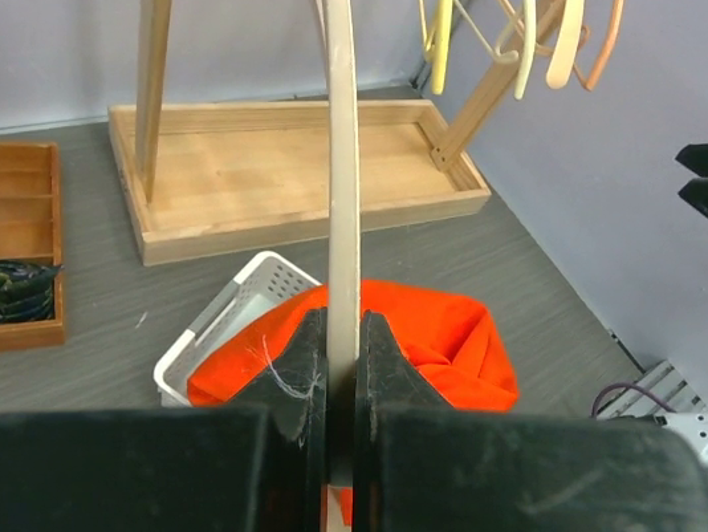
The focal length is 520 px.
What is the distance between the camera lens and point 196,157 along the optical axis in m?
0.77

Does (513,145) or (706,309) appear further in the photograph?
(513,145)

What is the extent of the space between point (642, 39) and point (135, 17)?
72.4 centimetres

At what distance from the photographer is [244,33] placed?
0.80 metres

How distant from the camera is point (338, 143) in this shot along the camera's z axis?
4.67 inches

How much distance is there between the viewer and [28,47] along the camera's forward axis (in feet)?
2.09

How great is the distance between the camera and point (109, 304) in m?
0.61

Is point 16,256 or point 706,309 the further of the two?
point 706,309

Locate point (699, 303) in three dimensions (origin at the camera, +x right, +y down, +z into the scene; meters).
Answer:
(0.540, 0.058, 0.811)

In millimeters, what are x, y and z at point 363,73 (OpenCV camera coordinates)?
(20, -383, 1028)

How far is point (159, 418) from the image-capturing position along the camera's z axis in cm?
3.4

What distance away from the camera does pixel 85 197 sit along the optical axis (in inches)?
26.60

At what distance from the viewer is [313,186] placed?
820 mm

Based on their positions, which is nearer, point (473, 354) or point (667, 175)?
point (473, 354)

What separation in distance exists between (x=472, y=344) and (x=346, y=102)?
16.55 inches

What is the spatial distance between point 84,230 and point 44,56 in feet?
0.77

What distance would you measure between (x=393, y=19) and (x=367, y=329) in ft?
3.11

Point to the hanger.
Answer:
(342, 139)
